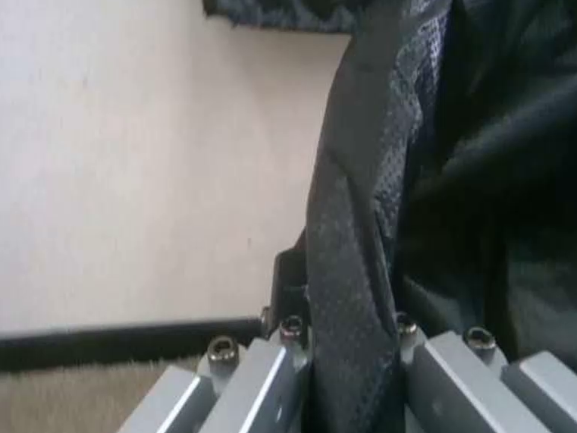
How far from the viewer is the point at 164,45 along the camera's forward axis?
39.3 centimetres

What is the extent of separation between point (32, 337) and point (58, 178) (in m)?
0.200

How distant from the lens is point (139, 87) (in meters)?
0.406

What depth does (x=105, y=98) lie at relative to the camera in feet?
1.321

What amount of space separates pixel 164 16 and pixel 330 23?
0.560 feet

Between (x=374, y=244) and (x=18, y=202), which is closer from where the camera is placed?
(x=374, y=244)

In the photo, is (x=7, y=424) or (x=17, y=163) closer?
(x=17, y=163)

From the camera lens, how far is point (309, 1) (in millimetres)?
337

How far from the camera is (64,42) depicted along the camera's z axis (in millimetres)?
369

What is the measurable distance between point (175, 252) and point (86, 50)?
218 mm

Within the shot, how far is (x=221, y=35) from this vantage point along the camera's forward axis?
402 mm

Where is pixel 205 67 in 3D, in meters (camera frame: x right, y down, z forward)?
(-0.093, -0.125, 0.413)

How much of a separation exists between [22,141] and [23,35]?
0.088 metres

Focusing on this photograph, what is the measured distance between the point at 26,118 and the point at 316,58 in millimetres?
319

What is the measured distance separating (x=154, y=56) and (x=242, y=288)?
0.284 metres

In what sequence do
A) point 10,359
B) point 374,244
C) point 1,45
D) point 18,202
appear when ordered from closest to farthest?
point 374,244 → point 1,45 → point 18,202 → point 10,359

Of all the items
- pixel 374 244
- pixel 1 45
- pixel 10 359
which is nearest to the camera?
pixel 374 244

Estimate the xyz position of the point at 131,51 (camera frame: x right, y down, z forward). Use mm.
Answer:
(-164, -129, 388)

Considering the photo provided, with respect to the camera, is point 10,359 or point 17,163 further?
point 10,359

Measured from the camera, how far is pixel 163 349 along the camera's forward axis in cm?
57.3

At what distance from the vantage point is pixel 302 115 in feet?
1.529

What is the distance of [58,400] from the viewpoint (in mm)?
515

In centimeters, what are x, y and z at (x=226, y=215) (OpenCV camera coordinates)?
(-8.4, -0.1, 50.5)
